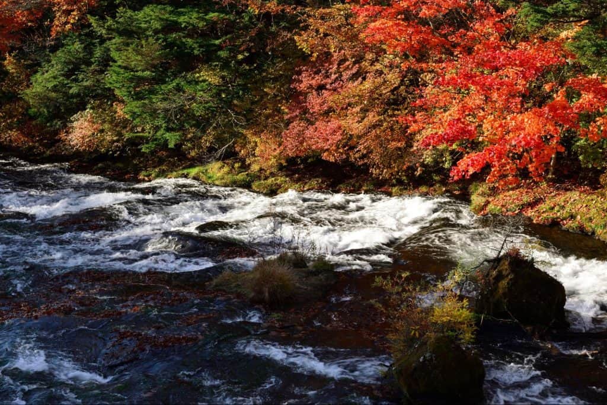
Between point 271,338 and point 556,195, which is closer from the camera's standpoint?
point 271,338

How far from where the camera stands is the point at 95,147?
24734 mm

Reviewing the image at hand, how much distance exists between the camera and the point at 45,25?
2734 cm

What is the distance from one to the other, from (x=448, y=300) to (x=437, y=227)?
591 cm

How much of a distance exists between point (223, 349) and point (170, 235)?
17.9 feet

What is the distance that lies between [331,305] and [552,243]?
6275 mm

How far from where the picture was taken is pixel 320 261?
35.5ft

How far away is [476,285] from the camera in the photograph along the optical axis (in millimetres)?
9711

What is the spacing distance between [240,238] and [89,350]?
580cm

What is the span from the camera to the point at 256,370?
722 cm

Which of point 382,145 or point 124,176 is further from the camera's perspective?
point 124,176

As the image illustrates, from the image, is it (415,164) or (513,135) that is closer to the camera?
(513,135)

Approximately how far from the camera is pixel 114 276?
10.6 m

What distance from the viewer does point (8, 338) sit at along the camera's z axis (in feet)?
26.5

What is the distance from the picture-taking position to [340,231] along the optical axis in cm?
1349

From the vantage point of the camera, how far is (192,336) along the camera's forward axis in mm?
8141

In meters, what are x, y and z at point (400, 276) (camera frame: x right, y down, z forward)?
(2.10, 1.60, 10.47)

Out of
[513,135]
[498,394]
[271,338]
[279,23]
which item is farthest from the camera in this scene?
[279,23]

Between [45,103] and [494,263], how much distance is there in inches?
963

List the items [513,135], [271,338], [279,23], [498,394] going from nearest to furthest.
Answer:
[498,394] < [271,338] < [513,135] < [279,23]

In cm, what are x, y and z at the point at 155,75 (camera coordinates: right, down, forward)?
(-622, -532, 2019)

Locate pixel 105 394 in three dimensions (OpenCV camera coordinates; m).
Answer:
(-2.72, 2.64, 6.64)

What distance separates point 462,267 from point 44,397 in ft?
26.7
